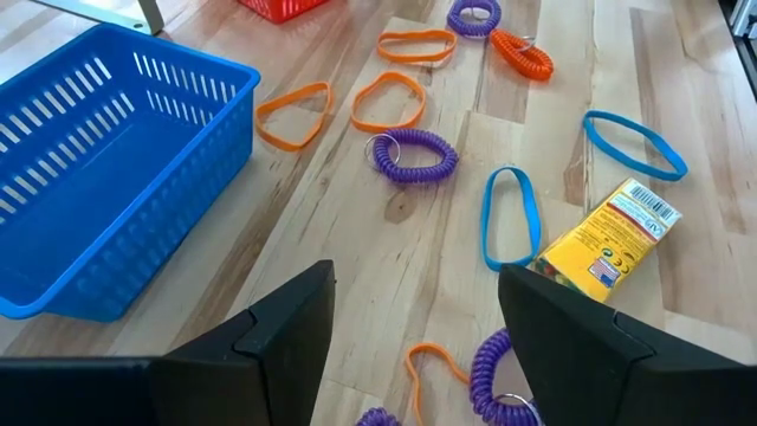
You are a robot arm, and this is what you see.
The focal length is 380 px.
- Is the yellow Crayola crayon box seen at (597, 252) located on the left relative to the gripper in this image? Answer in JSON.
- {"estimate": false}
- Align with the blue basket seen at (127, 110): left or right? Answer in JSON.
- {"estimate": "left"}
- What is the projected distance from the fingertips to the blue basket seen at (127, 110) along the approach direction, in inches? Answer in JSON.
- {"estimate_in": 6.4}
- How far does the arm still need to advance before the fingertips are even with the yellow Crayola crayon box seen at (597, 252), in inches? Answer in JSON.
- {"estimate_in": 3.7}
